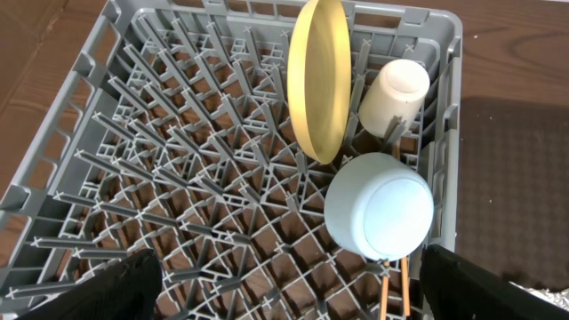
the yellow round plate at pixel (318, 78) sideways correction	Right: 4 centimetres
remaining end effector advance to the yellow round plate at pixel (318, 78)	28 centimetres
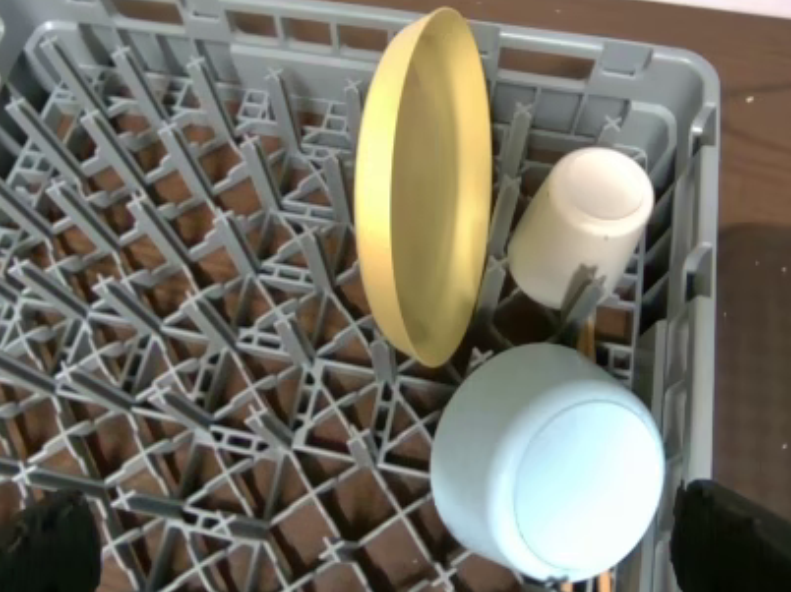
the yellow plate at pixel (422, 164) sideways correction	Right: 3 centimetres
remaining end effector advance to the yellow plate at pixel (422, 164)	30 centimetres
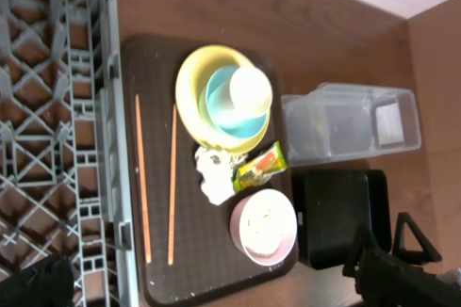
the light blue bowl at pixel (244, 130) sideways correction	Right: 5 centimetres
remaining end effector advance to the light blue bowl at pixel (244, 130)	40 centimetres
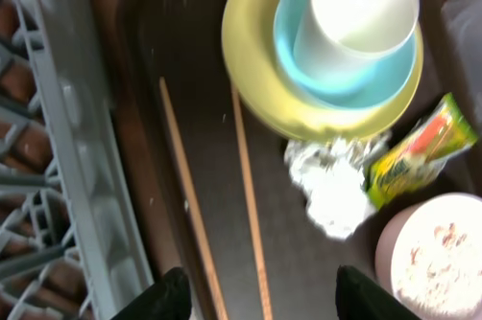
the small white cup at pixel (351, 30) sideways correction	Right: 6 centimetres
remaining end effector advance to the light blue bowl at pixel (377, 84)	19 centimetres
